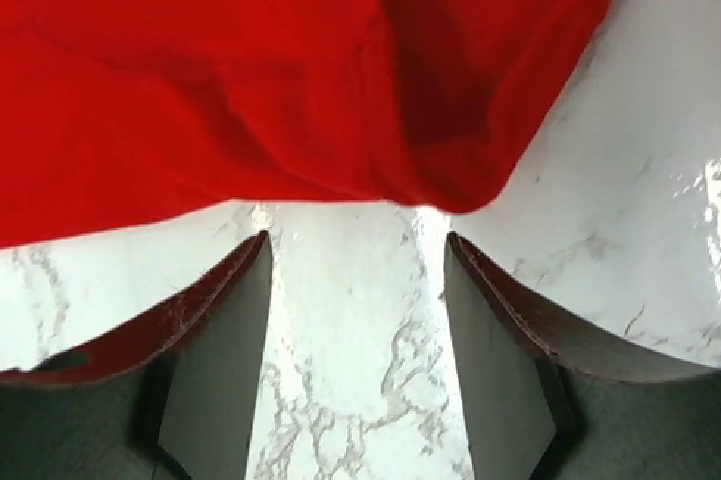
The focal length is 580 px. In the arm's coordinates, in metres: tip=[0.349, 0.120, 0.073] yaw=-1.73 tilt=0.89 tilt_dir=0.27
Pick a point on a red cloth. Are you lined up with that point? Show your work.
Red cloth: at (162, 18)
Spot straight below the gripper: (436, 217)
Error right in the picture: about -0.119 m
Error up in the picture: about 0.078 m
Picture right, in the arm's axes = (cos(yaw), sin(yaw)) = (cos(-1.73), sin(-1.73)) = (-0.159, -0.987)
Picture up, in the arm's axes = (-sin(yaw), cos(yaw)) = (0.987, -0.159)
Move = error right * picture right + error up * picture up = -0.119 * (-0.159, -0.987) + 0.078 * (0.987, -0.159) = (0.096, 0.105) m
Goal = tip + move = (0.349, 0.120) + (0.096, 0.105) = (0.445, 0.225) m
Distance to move = sqrt(0.096^2 + 0.105^2) = 0.142 m
Lined up (within 0.02 m)? 0.142 >= 0.02, so no
